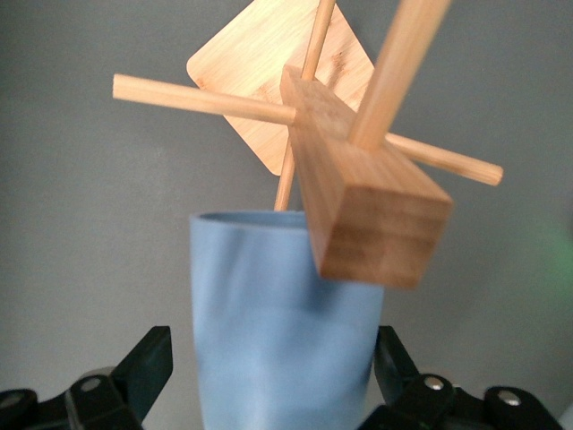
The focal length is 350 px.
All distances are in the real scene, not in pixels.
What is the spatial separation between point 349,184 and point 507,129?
435mm

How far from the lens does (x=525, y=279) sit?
52.2cm

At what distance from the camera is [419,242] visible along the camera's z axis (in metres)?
0.080

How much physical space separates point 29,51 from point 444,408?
0.465 meters

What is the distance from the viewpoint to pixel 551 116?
41.0 cm

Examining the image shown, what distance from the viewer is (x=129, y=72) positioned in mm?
370

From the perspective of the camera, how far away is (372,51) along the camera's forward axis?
0.370 m

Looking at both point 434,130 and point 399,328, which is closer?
point 434,130

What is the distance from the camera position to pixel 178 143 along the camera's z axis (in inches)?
16.03

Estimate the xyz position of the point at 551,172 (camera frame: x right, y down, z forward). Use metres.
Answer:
(0.339, -0.057, 0.444)

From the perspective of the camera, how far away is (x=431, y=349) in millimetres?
582

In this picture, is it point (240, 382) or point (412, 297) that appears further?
point (412, 297)

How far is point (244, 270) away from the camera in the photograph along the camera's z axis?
12.1cm

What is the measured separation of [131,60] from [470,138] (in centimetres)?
39.8

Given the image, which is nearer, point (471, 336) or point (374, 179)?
point (374, 179)

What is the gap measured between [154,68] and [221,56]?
76mm

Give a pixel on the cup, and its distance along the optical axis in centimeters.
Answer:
[277, 323], 12.1 centimeters

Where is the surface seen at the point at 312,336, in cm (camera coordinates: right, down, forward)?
(0.8, 4.2, 12.2)
